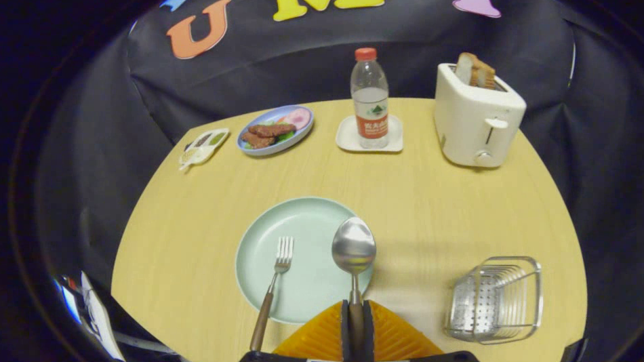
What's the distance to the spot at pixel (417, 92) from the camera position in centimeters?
Around 63.8cm.
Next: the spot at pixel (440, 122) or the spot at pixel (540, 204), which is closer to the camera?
The spot at pixel (540, 204), it seems.
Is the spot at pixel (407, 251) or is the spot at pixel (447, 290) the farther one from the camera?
The spot at pixel (407, 251).
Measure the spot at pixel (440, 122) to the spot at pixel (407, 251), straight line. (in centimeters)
Straight line: 31.4cm.
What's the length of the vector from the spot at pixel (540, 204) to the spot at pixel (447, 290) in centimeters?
~27.5cm
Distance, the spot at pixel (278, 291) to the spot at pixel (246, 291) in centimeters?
Looks like 4.7cm.
